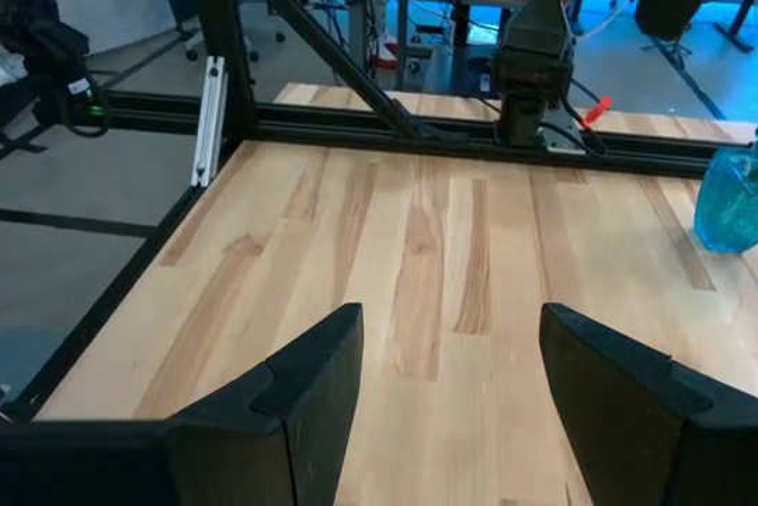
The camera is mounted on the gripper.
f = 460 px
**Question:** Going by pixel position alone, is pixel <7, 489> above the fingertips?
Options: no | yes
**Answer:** no

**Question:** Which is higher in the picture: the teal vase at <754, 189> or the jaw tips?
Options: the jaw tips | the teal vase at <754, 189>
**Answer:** the teal vase at <754, 189>

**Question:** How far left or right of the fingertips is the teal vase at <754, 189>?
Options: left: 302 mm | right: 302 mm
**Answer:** right: 302 mm

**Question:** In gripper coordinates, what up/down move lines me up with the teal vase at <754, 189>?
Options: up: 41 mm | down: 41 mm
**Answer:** down: 41 mm

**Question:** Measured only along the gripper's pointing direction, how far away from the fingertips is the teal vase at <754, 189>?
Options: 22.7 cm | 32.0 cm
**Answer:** 32.0 cm

